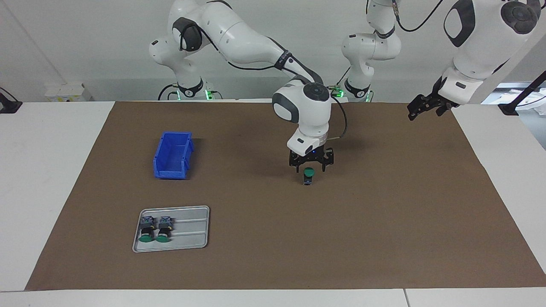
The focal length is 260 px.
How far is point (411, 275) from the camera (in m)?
0.809
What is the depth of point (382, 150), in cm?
108.3
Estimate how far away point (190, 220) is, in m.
0.902
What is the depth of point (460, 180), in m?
1.016
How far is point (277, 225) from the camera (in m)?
0.898
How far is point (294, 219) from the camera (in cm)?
91.2
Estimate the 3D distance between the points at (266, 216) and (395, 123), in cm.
72.1
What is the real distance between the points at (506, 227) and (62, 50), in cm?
244.5
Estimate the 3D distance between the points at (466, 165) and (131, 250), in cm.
127.6
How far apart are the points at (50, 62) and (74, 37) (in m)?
0.283
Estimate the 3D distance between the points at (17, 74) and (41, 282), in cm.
169.5
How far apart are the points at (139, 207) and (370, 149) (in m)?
0.908
